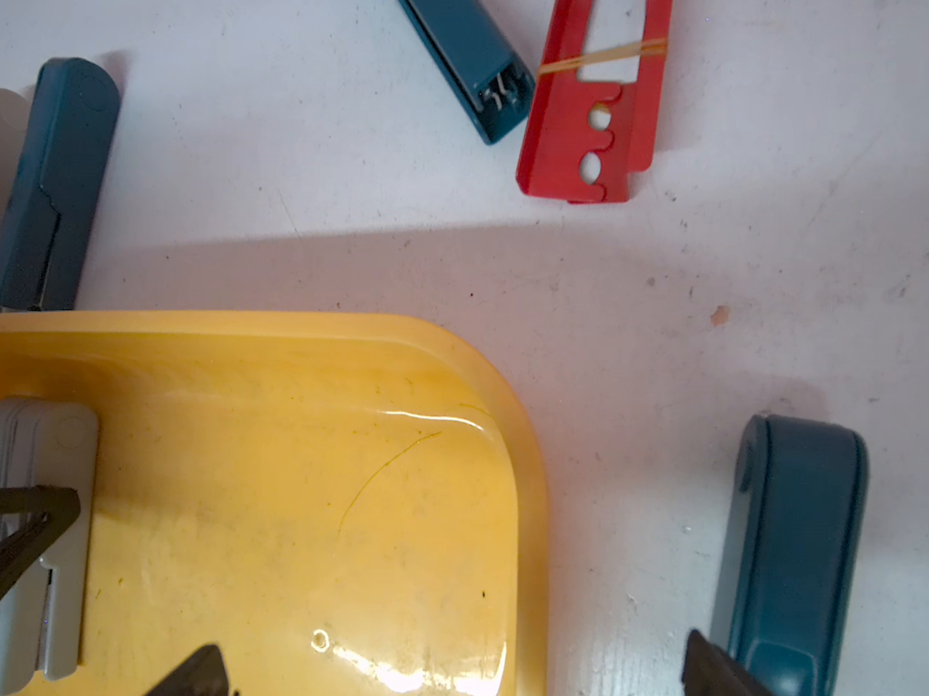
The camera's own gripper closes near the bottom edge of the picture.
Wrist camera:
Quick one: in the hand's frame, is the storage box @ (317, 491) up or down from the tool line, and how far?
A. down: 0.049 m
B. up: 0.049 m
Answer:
A. down: 0.049 m
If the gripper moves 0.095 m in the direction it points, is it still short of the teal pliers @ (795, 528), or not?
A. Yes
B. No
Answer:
B. No
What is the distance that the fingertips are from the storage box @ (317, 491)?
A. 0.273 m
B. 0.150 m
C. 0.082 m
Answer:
B. 0.150 m
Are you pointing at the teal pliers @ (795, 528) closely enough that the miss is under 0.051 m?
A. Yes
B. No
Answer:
B. No
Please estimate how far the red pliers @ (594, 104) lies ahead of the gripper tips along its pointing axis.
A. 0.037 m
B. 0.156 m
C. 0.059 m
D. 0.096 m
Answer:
B. 0.156 m
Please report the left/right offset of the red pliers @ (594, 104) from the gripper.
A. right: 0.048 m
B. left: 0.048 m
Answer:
A. right: 0.048 m
